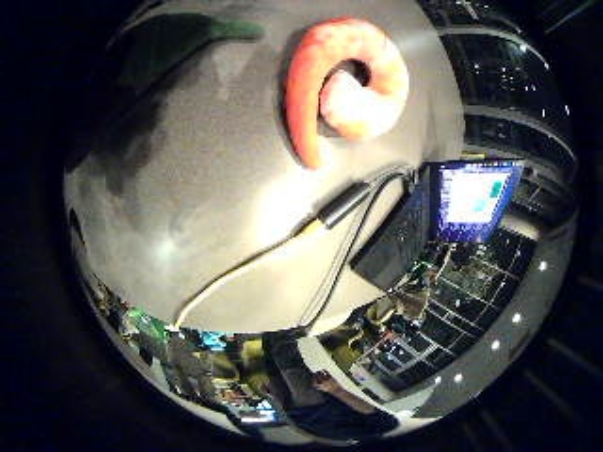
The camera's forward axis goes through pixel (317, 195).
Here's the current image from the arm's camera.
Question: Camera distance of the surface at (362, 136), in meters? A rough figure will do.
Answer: about 0.11 m

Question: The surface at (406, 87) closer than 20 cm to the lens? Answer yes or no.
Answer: yes

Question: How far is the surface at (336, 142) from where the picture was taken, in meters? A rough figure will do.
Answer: about 0.14 m

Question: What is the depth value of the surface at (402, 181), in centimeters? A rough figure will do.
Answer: about 22 cm

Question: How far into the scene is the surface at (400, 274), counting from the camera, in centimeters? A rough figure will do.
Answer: about 35 cm

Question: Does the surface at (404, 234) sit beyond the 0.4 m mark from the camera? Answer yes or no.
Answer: no

